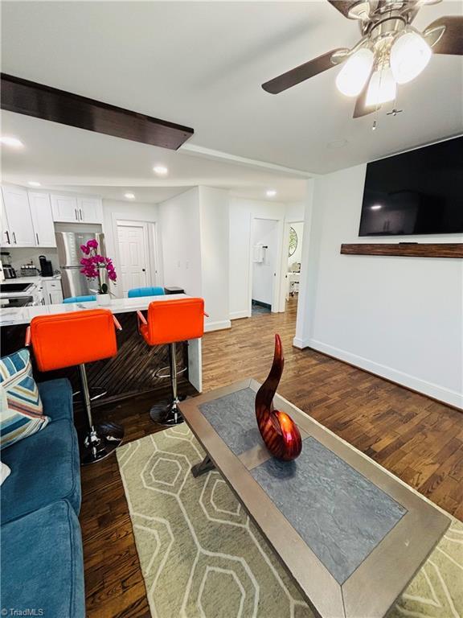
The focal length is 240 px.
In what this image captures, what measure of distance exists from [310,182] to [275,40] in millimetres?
2288

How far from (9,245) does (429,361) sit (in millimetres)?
6092

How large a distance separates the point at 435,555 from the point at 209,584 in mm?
1174

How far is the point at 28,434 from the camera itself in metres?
1.33

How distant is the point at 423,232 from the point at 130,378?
3.29m

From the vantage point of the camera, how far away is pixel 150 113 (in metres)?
1.82

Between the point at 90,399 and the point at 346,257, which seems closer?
the point at 90,399

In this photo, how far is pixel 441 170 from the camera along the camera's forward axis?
2.20 metres

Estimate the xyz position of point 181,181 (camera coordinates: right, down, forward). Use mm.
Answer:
(-765, -1940, 3688)

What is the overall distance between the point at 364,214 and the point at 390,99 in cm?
189

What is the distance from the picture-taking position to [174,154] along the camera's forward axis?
2.58 meters

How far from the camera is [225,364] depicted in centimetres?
326

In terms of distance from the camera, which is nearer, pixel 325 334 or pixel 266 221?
pixel 325 334

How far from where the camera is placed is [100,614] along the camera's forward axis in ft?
3.44

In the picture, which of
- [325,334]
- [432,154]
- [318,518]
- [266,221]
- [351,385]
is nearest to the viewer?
[318,518]

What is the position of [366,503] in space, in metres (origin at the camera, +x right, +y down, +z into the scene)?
(0.57, 0.81, 1.02)

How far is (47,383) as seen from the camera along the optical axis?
174 centimetres

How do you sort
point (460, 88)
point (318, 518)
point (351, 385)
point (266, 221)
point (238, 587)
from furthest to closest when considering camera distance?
point (266, 221) → point (351, 385) → point (460, 88) → point (238, 587) → point (318, 518)

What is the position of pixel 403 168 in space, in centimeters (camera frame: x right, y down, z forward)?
(173, -141, 243)

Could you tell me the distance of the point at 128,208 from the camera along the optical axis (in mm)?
5438

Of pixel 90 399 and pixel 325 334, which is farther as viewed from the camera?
pixel 325 334

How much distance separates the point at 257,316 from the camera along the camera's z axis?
5.48 m

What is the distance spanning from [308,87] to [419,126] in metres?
1.18
